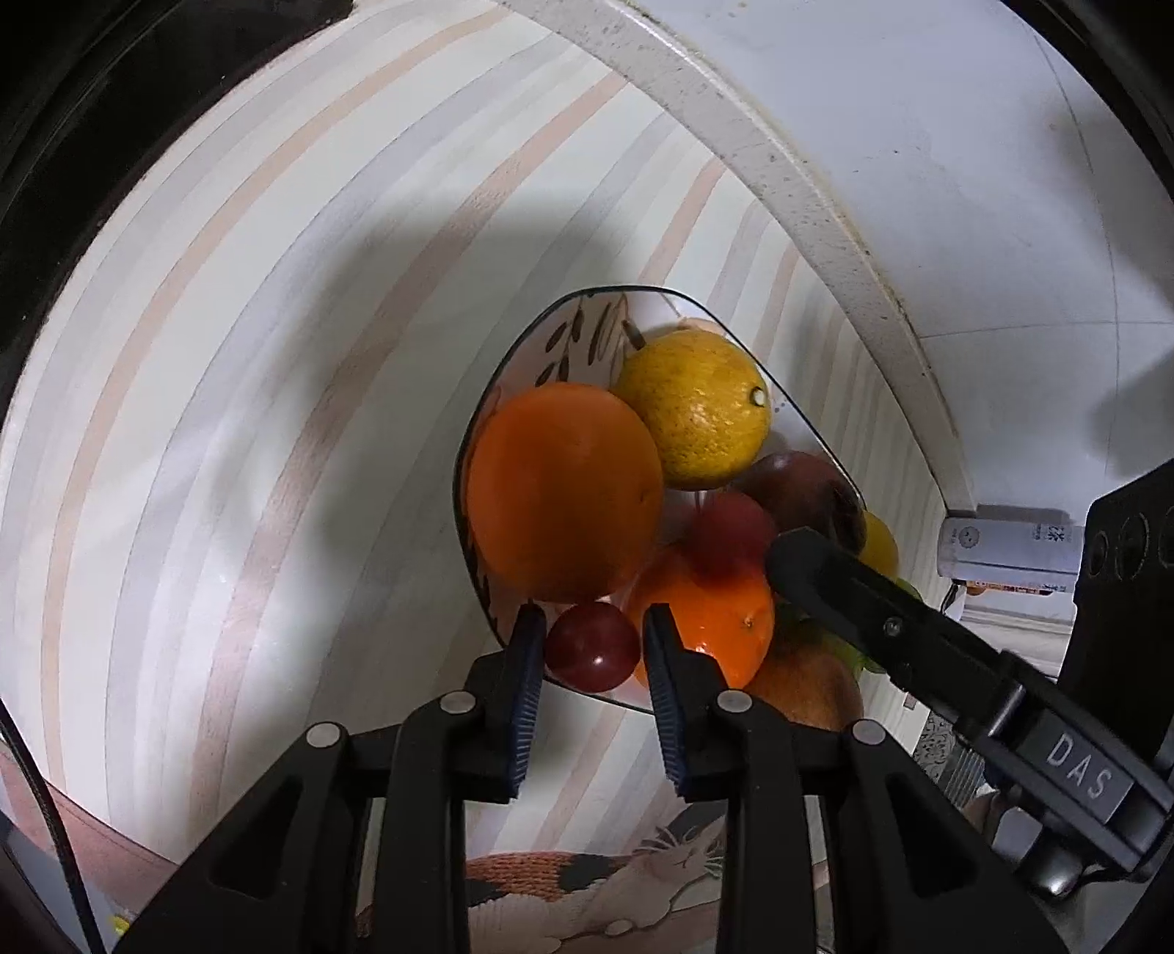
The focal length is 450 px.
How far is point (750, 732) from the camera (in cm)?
6.3
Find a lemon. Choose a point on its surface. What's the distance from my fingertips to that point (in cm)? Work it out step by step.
Where the fingertips would meet: at (589, 615), depth ≈ 13.1 cm
Lemon: at (695, 389), depth ≈ 13.4 cm
Ahead = object depth - fingertip depth = 13.4 - 13.1 = 0.3 cm
Right of the fingertips ≈ 3.3 cm
Down from the fingertips ≈ -6.8 cm
Straight-line distance = √(ahead² + right² + down²) = √(0.3² + 3.3² + (-6.8)²) = 7.6 cm
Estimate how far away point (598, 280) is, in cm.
17.7
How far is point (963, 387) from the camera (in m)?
0.288
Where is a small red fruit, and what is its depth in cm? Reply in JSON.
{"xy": [593, 643], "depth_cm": 10.7}
